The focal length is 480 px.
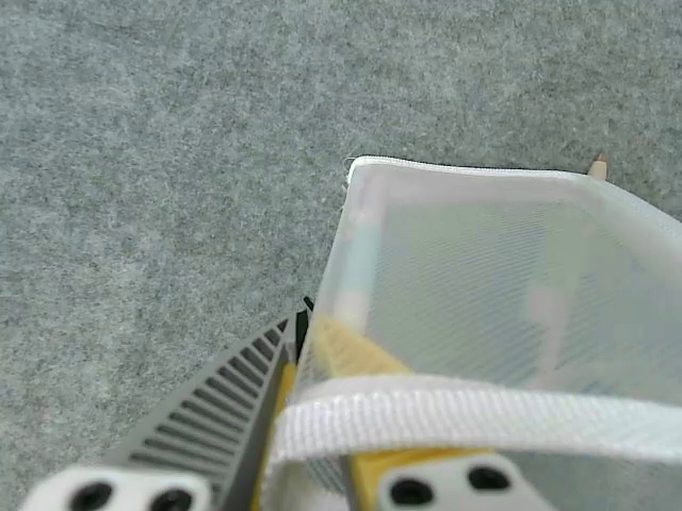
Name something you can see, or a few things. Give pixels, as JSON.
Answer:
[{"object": "translucent white mesh pouch", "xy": [502, 277]}, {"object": "white webbing band", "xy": [458, 412]}]

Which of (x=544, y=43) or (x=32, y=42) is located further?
(x=544, y=43)

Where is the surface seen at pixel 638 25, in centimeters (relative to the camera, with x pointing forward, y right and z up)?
(27.5, 17.8, 12.9)

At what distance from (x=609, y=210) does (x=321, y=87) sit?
0.487ft

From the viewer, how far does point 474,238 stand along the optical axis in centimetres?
19.7

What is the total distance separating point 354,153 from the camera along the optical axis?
0.258m

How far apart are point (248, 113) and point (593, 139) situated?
0.638ft

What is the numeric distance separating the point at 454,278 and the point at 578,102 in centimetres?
15.7

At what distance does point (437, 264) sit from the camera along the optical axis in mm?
187

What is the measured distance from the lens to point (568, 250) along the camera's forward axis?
20.0cm

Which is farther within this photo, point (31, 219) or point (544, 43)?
point (544, 43)

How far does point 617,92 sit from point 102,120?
281 mm

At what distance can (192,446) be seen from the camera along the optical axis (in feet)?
0.203

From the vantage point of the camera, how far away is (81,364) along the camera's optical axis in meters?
0.247

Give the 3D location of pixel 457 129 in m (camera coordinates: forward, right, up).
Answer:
(0.265, 0.071, 0.066)

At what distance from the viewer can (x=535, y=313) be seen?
0.189 m

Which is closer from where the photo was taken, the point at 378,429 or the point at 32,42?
the point at 378,429

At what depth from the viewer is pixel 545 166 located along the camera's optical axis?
27.3 centimetres
